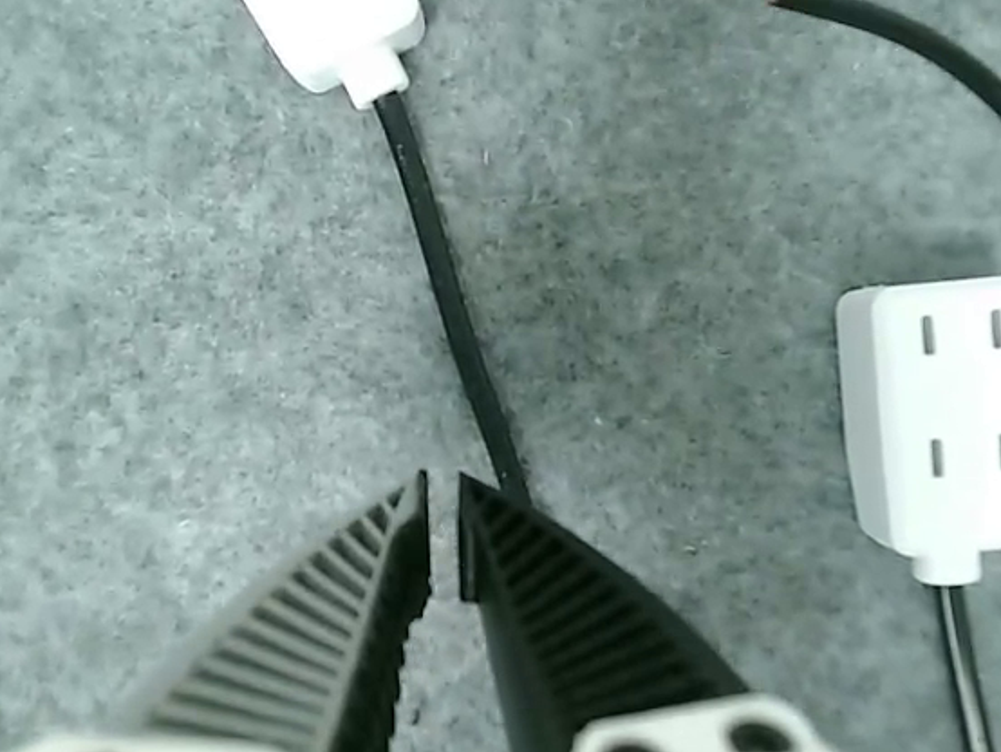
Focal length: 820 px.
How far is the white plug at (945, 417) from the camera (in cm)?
14.9
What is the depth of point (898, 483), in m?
0.15
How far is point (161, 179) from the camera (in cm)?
14.6
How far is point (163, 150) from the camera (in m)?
0.14
